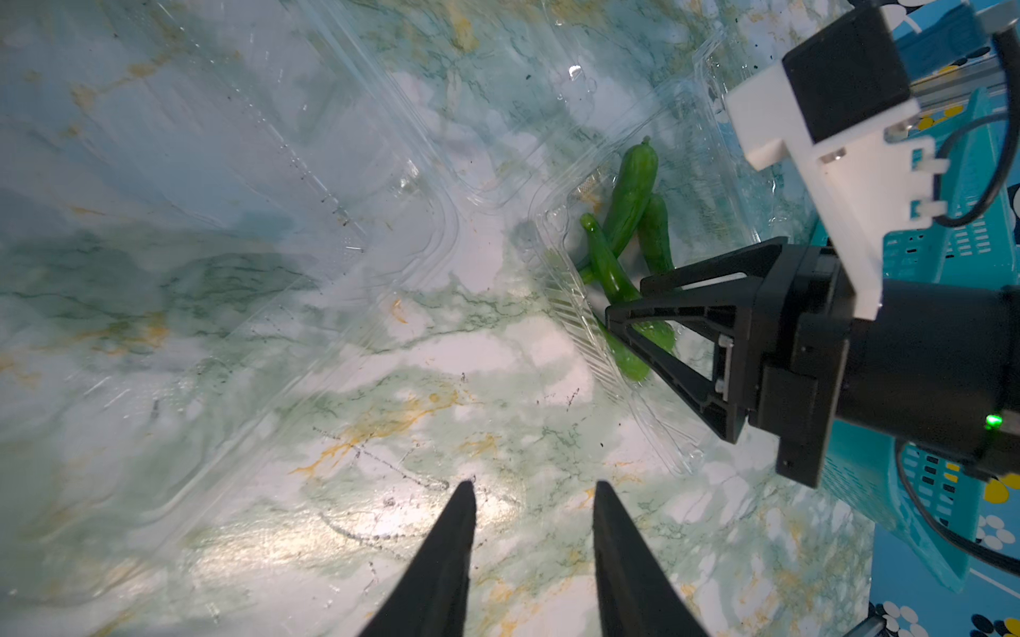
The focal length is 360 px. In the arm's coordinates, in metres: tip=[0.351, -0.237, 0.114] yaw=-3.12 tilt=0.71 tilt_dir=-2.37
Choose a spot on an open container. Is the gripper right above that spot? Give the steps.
Open container: pixel (579, 325)
Going straight down, the gripper lands at: (422, 406)
Offset right in the picture ~ 0.098 m
Offset up in the picture ~ 0.035 m
Picture right, in the arm's axes = (cos(yaw), sin(yaw)) = (cos(-3.12), sin(-3.12)) = (-1.000, -0.022)
Picture up, in the arm's axes = (-sin(yaw), cos(yaw)) = (0.022, -1.000)
Move = offset right * picture right + offset up * picture up = 0.098 * (-1.000, -0.022) + 0.035 * (0.022, -1.000) = (-0.097, -0.037) m
Target = tip + move = (0.351, -0.237) + (-0.097, -0.037) = (0.254, -0.274) m
Distance to move = sqrt((-0.097)**2 + (-0.037)**2) = 0.104 m
Lined up (within 0.02 m)? 0.104 >= 0.02, so no
